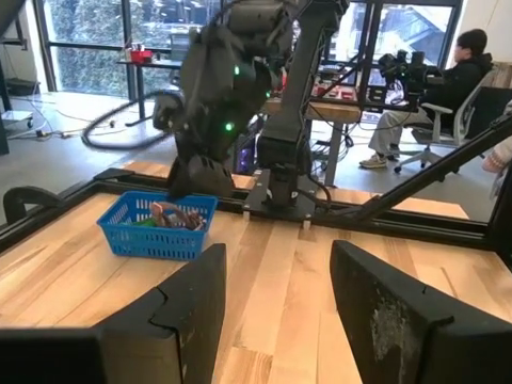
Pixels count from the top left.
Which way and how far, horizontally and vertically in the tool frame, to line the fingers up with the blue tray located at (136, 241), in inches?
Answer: Move 6.8 inches to the left and 6.7 inches down.
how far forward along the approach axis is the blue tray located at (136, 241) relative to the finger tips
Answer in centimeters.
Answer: 33.5 centimeters ahead.
